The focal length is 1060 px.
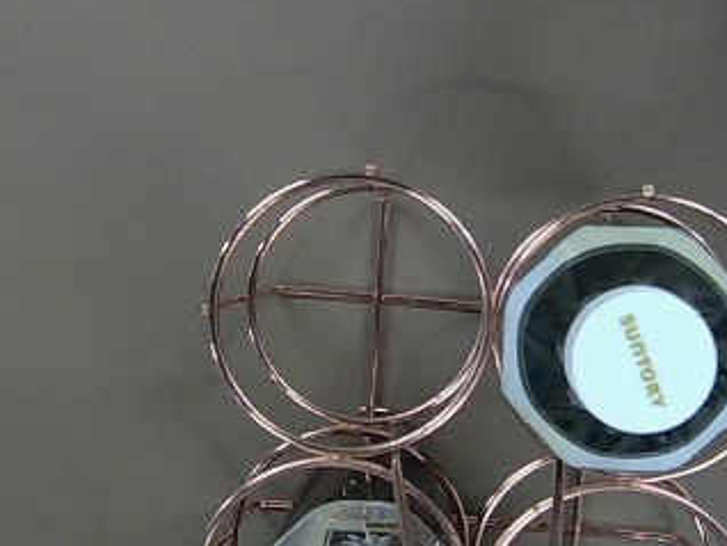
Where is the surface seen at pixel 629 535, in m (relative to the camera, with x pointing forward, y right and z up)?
(0.423, 0.108, -0.107)

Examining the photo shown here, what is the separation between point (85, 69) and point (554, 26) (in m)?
0.189

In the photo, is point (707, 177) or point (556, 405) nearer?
point (556, 405)

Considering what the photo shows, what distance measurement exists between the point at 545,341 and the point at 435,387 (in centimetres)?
19.0

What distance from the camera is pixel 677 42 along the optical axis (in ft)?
1.378

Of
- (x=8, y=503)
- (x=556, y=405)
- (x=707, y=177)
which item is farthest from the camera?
(x=8, y=503)

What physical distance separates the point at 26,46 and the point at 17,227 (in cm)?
7.3

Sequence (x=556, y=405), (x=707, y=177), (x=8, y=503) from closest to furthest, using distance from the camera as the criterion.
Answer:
1. (x=556, y=405)
2. (x=707, y=177)
3. (x=8, y=503)

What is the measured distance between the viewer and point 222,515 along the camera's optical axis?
1.398ft

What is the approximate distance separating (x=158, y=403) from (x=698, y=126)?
245 mm

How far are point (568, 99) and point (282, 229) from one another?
12.6 cm

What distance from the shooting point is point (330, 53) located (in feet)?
1.420

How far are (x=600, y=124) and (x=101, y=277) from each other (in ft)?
0.694

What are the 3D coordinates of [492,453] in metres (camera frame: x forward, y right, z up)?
(0.429, 0.053, -0.074)

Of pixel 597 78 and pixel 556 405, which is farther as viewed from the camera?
pixel 597 78

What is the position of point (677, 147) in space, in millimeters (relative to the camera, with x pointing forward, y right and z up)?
(421, 125, 50)

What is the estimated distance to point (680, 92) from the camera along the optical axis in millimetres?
420

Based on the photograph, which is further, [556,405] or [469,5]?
[469,5]

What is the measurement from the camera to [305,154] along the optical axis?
0.435 meters

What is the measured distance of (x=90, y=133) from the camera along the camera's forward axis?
1.449 ft

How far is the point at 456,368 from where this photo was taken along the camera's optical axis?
0.431m

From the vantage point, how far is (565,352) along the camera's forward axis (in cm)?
22.8

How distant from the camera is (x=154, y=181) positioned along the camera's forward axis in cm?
44.0
